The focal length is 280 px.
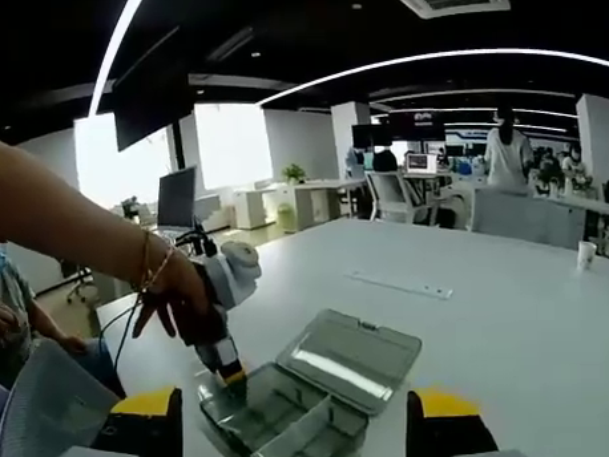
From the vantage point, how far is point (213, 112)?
4.703m

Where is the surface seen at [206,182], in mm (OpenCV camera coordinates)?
(-1704, -846, 4721)

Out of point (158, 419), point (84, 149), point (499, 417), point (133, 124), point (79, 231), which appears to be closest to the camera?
point (158, 419)

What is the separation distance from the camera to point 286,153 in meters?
5.824

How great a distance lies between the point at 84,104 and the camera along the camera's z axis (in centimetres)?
292.8

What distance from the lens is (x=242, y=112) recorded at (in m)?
5.118

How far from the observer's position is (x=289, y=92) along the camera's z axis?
5040 millimetres

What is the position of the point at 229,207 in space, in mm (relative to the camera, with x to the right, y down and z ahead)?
(-1376, -400, 5063)

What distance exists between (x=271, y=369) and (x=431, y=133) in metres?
2.930

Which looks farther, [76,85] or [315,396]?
[76,85]

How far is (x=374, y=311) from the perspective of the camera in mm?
539

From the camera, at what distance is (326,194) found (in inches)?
185.42

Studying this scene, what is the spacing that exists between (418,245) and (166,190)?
100.9 centimetres

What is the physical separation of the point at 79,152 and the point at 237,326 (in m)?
4.292

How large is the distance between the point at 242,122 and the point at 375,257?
16.412 ft

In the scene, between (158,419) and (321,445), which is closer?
(158,419)

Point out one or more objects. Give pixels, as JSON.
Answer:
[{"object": "desk", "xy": [556, 343]}, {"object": "clear box", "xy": [297, 412]}]

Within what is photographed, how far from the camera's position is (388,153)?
215.0 centimetres
